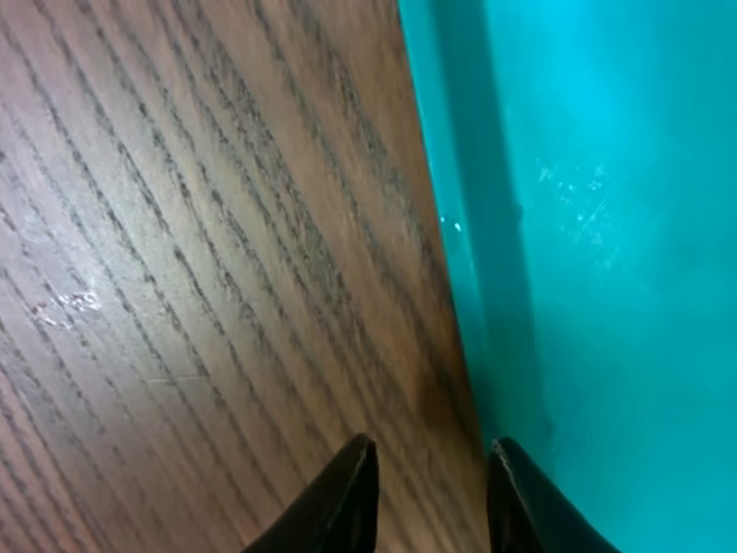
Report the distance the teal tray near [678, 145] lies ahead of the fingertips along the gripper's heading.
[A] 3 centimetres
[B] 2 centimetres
A
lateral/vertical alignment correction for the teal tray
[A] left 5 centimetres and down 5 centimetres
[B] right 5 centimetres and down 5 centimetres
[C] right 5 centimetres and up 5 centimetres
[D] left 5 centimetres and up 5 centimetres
C
